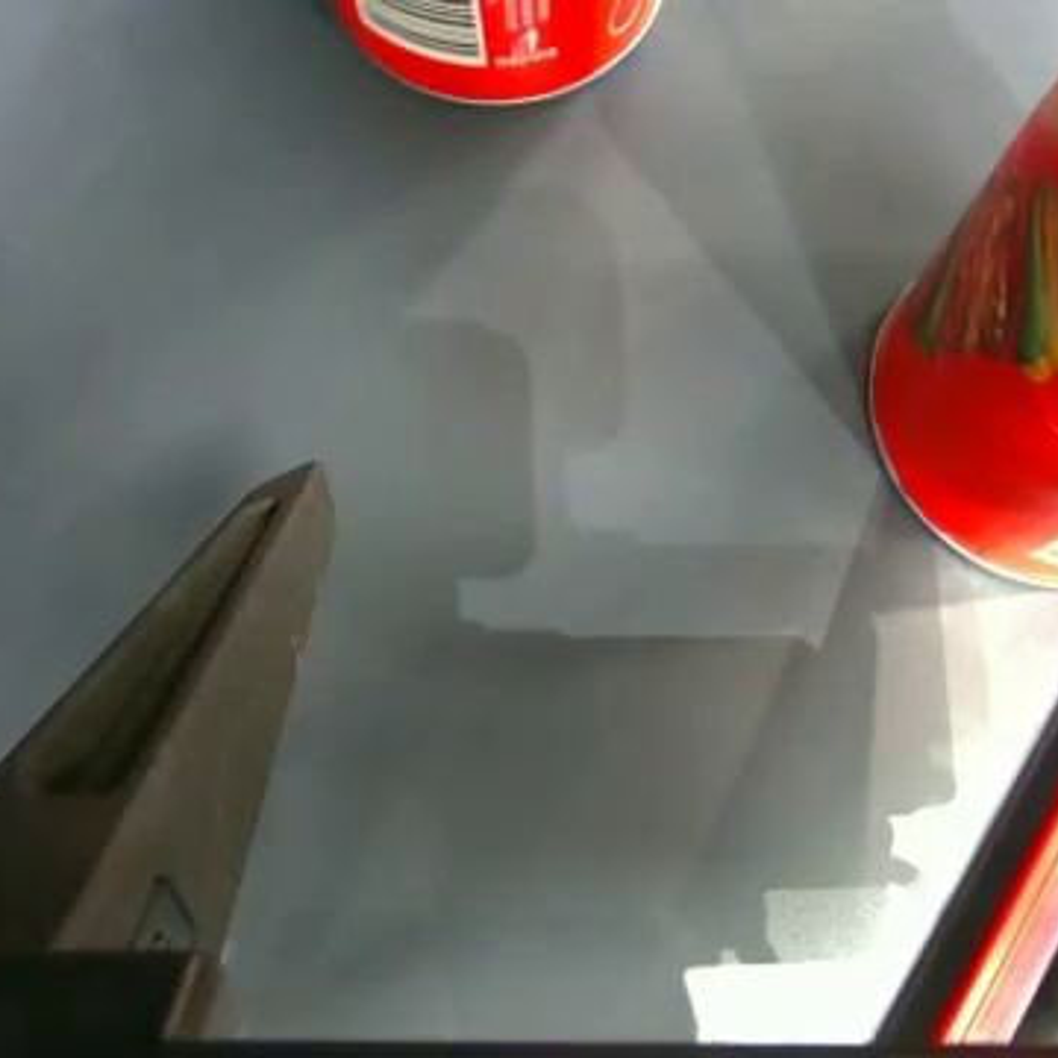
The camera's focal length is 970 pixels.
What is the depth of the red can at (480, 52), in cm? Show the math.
Actual span ~ 4.8 cm
Endpoints: (368, 52), (624, 52)
Apparent span = 624 - 368 = 256 px
Distance from the camera = focal length * actual span / apparent span = 970 * 4.8 / 256 = 18.2 cm
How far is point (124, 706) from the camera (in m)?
0.09
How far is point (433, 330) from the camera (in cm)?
18.1
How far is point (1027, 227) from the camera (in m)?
0.12
